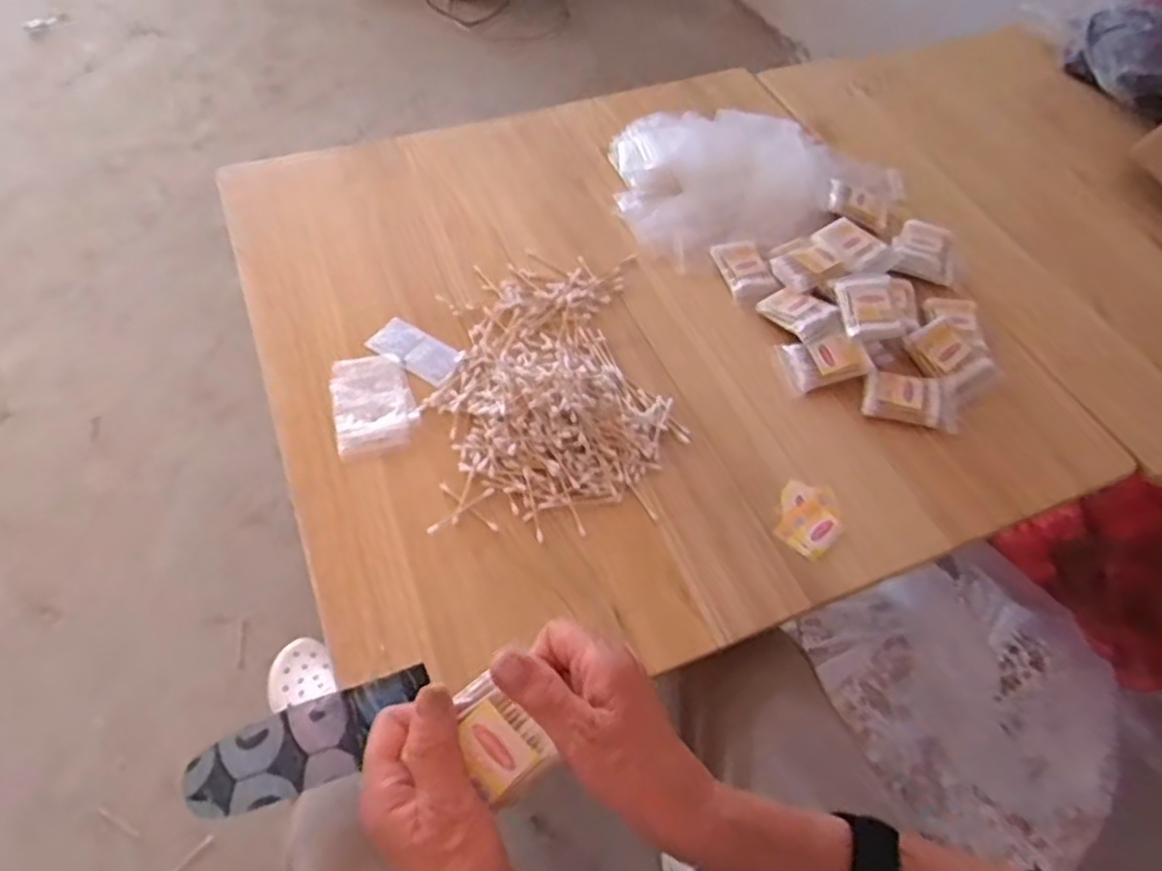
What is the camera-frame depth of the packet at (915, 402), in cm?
75.2
